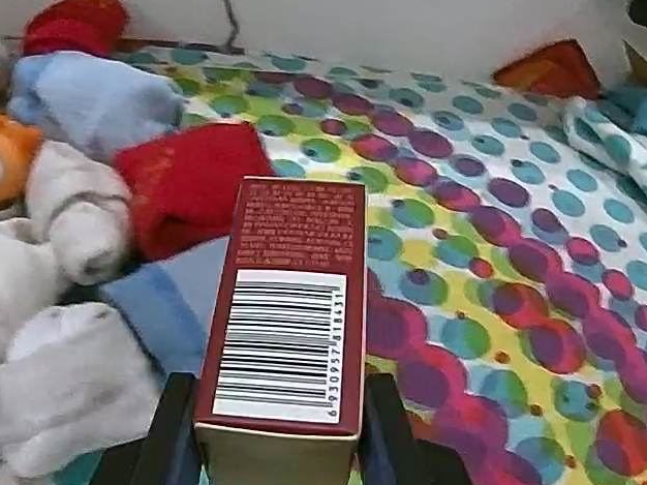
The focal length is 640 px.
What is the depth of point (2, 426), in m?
0.187
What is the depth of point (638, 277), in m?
0.321
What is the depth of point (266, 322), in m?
0.117
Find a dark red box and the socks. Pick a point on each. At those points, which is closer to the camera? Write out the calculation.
Dark red box: pixel (288, 325), depth ~ 11.6 cm
Socks: pixel (66, 398), depth ~ 18.6 cm
Depths: 11.6 < 18.6
Closer to the camera: dark red box
